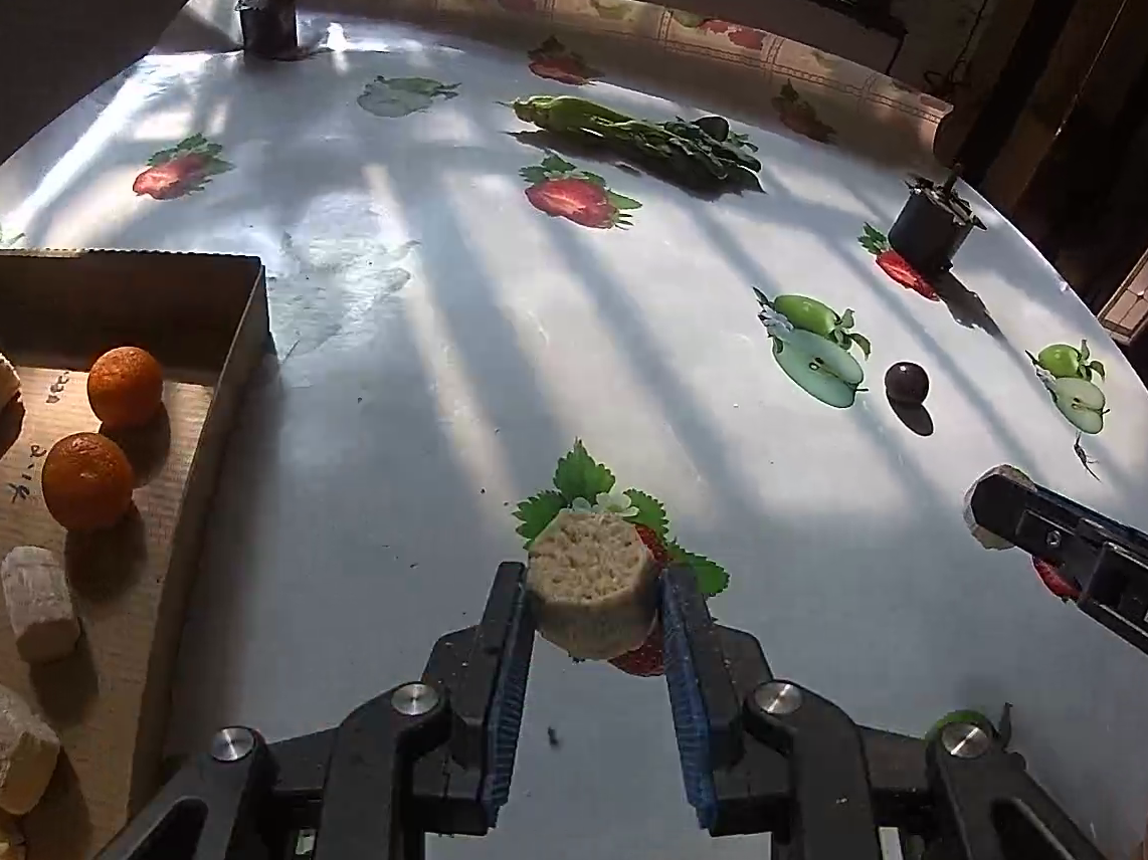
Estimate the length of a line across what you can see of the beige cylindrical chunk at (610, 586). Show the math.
Actual size ≈ 2.4 cm
Endpoints: (527, 583), (657, 588)
Size in the image = √((657 - 527)² + (588 - 583)²) = 130 px
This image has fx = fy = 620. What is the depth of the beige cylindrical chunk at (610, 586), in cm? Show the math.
Depth = focal length · actual size / size in the image = 620 · 2.4 / 130 = 11.4 cm
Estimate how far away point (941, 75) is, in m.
1.18
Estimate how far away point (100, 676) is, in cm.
13.6
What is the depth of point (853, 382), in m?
0.32
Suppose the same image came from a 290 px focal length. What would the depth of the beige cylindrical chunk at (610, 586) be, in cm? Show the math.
Depth = focal length · actual size / size in the image = 290 · 2.4 / 130 = 5.4 cm
